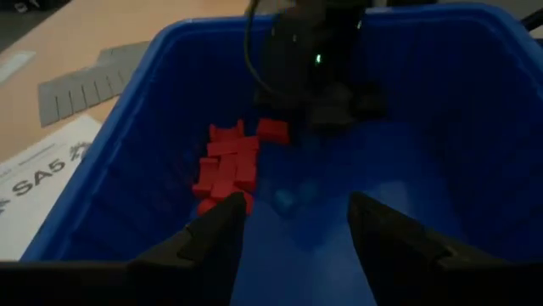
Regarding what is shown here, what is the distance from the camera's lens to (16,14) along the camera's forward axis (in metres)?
2.877

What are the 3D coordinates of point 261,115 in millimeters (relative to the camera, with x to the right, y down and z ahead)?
(-21, -70, 485)

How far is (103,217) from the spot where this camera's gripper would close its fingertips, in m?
0.227

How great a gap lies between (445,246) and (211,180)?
0.397 metres

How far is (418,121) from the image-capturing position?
46.6cm

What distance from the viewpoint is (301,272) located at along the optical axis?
1.181 feet

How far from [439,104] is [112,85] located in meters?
0.717

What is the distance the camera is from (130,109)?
29.8 centimetres

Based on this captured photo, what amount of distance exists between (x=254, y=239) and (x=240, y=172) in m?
0.105

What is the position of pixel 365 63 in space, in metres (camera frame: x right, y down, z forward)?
(0.129, -0.129, 0.384)

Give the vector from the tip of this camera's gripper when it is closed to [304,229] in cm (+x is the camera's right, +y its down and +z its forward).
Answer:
(3.4, 8.8, 28.8)

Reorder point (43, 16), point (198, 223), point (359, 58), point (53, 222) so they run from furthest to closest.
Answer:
point (43, 16) > point (359, 58) > point (53, 222) > point (198, 223)

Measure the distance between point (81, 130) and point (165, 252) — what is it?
2.107ft

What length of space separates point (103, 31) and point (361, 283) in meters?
1.017

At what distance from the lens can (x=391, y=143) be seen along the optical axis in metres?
0.466

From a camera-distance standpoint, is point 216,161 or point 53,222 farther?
point 216,161

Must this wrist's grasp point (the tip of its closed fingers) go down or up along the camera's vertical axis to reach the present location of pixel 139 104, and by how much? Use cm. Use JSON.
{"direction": "up", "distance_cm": 7.7}

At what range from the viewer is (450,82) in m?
0.375

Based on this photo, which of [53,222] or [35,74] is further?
[35,74]

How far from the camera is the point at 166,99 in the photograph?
0.359 metres

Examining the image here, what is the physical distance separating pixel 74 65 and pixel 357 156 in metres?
0.810

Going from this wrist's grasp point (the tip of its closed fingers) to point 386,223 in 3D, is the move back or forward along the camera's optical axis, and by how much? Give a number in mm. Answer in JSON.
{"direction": "back", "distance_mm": 31}

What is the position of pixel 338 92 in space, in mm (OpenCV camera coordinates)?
(77, -75, 327)

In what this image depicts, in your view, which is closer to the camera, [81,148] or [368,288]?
[368,288]

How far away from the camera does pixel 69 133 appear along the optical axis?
0.570m

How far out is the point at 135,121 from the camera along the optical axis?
302mm

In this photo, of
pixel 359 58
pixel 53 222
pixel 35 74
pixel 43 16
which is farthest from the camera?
pixel 43 16
